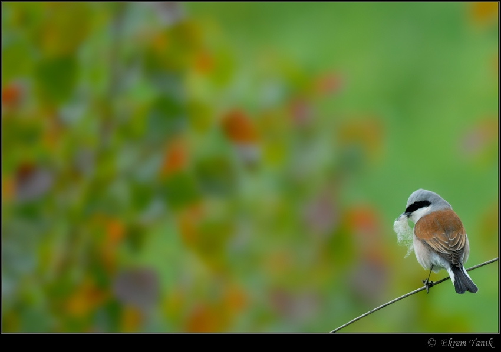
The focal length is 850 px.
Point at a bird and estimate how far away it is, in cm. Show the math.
Pixel: (439, 238)
Edge pixels: (417, 190), (464, 292)
Span in pixels = sqrt((464 - 417)**2 + (292 - 190)**2) = 112 px
Physical span ~ 15.5 cm
Depth = focal length * physical span / span in pixels = 850 * 15.5 / 112 = 117.6 cm
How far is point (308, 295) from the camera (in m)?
1.362
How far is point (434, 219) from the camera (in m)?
1.172
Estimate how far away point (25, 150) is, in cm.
123.9
